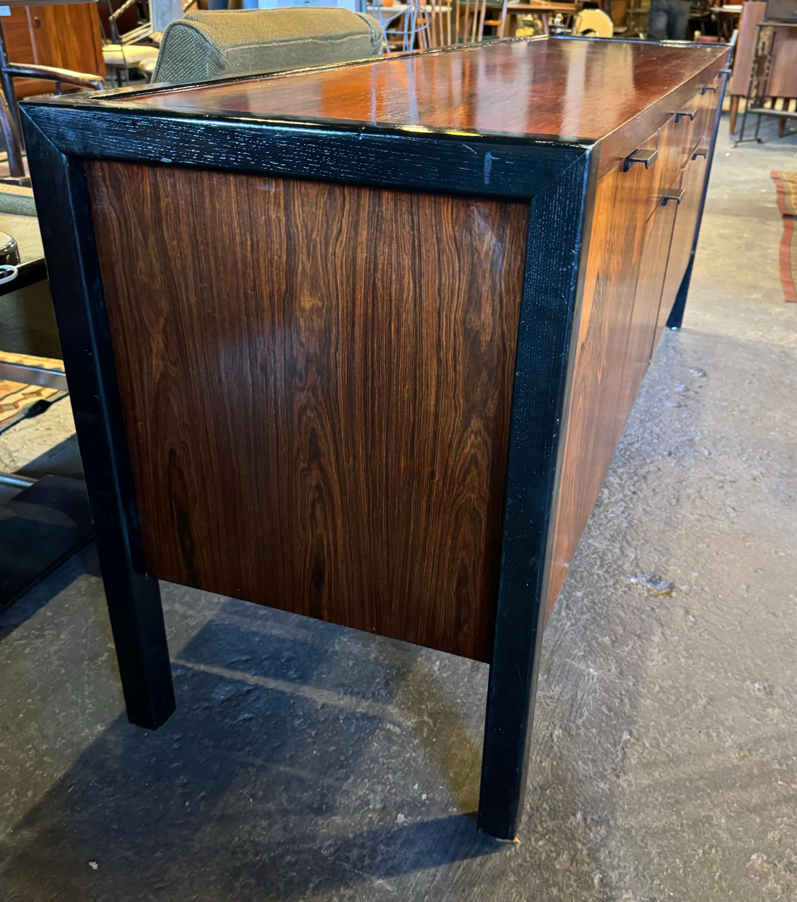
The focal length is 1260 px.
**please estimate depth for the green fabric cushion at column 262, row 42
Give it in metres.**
2.796 metres.

